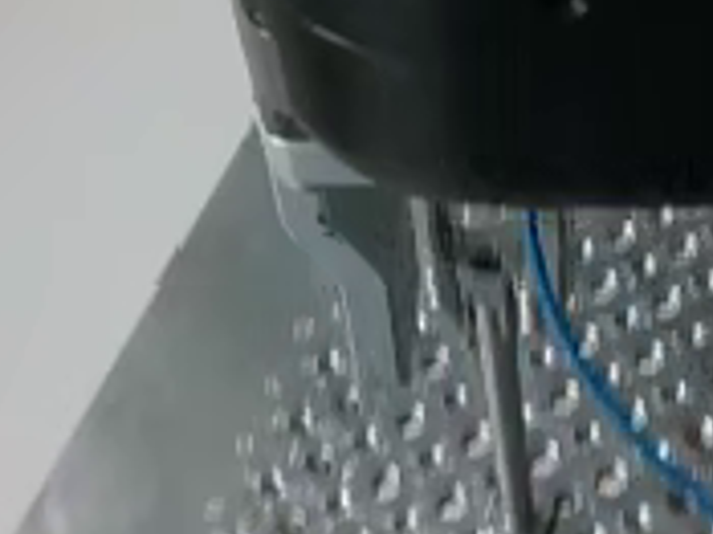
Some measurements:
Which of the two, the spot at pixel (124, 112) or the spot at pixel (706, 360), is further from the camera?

That's the spot at pixel (124, 112).

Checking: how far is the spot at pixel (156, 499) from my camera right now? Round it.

Depth: 0.35 m.

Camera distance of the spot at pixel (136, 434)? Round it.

Approximately 0.36 m.

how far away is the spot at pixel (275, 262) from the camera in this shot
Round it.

Roughly 0.39 m.

